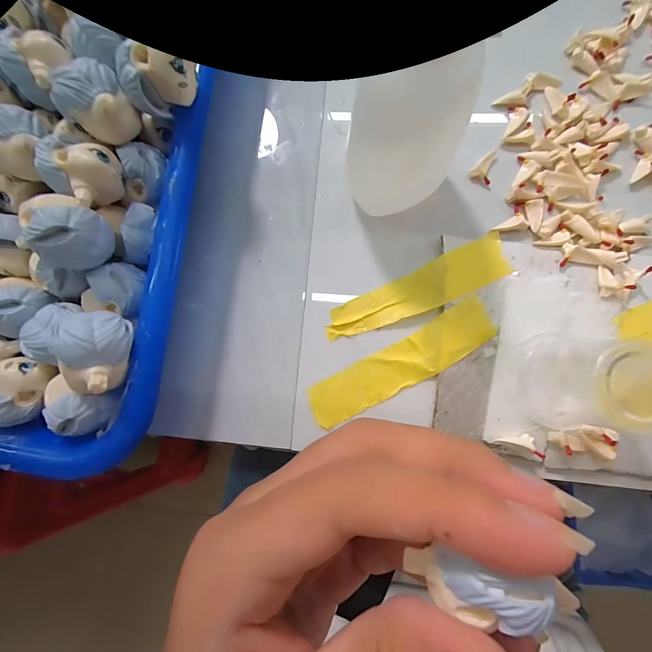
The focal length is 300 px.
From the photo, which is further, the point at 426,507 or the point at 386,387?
the point at 386,387

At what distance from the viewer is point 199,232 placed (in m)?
0.130

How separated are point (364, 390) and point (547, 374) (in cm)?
7.4

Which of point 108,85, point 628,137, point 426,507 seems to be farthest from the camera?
point 628,137

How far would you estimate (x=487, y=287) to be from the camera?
130 millimetres

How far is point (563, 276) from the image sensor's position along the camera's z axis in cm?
12.8

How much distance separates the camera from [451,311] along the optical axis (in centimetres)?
12.8

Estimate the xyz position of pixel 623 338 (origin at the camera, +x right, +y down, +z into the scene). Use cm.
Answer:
(12.1, 0.5, 12.3)

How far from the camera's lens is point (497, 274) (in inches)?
5.13

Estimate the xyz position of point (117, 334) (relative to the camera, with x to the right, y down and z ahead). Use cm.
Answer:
(-7.2, 0.3, 10.3)

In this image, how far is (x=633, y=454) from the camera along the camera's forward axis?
0.387 feet

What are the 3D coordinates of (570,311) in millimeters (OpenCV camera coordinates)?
(101, -6, 124)

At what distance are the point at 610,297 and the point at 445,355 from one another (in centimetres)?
7.1

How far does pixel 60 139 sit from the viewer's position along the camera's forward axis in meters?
0.104

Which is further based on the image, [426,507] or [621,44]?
[621,44]

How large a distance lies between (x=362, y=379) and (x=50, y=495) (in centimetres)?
55.8

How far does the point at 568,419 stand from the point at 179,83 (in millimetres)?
194

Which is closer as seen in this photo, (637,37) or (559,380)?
(559,380)

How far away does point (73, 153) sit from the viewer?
0.338 ft

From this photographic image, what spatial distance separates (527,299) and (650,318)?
5.0 centimetres

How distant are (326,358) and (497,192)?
0.110 meters

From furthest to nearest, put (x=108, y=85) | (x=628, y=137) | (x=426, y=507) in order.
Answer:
(x=628, y=137), (x=108, y=85), (x=426, y=507)

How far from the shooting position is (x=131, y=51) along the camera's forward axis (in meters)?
0.101
